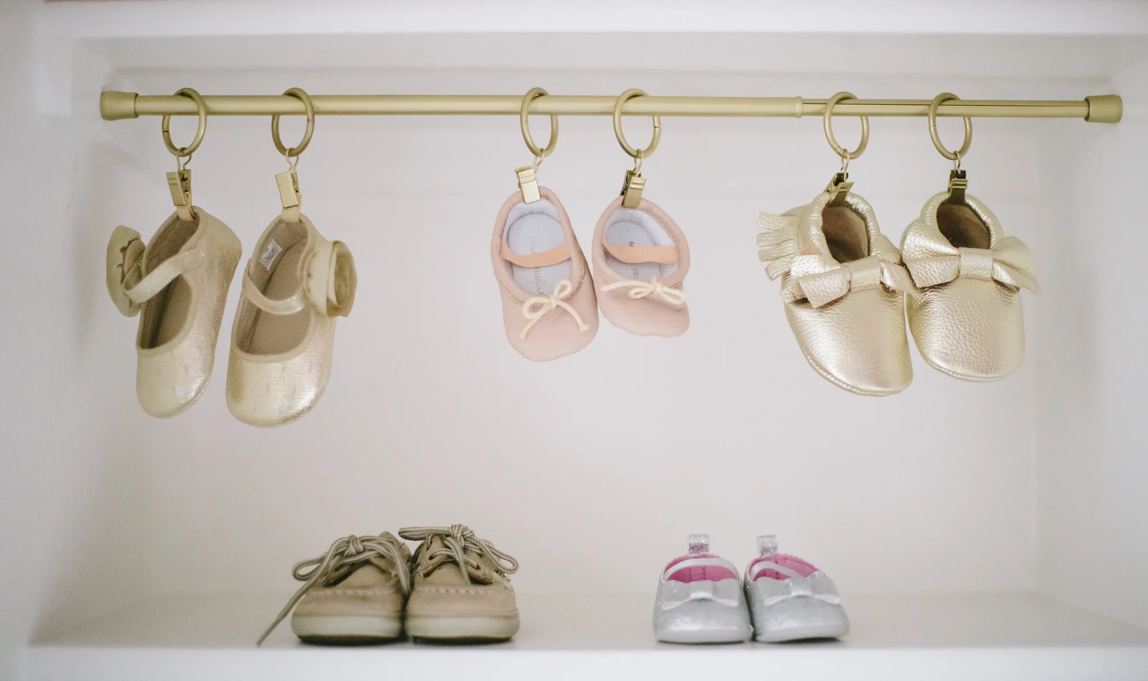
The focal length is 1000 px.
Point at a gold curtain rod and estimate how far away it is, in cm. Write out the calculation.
Location: (589, 105)
Edge pixels: (100, 105), (1119, 105)
Apparent size = 1119 - 100 = 1019 px
Actual size ~ 56.5 cm
Distance = focal length * actual size / apparent size = 1000 * 56.5 / 1019 = 55.4 cm
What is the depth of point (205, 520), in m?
0.70
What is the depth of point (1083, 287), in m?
0.62
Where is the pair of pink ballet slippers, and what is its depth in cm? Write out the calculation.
Location: (568, 282)
Edge pixels: (495, 274), (688, 270)
Apparent size = sqrt((688 - 495)**2 + (274 - 270)**2) = 193 px
Actual size ~ 10.9 cm
Distance = focal length * actual size / apparent size = 1000 * 10.9 / 193 = 56.5 cm
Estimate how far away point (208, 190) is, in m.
0.71
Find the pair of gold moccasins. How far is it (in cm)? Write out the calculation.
Location: (891, 287)
Edge pixels: (767, 269), (1019, 310)
Apparent size = sqrt((1019 - 767)**2 + (310 - 269)**2) = 255 px
Actual size ~ 13.8 cm
Distance = focal length * actual size / apparent size = 1000 * 13.8 / 255 = 54.1 cm
